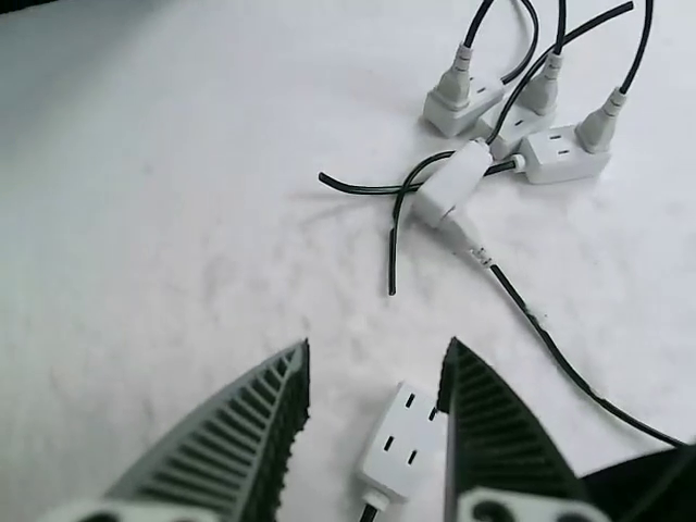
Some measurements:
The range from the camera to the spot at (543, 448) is 8.6 centimetres.
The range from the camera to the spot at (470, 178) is 25.5 centimetres.
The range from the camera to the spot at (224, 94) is 29.2 centimetres.
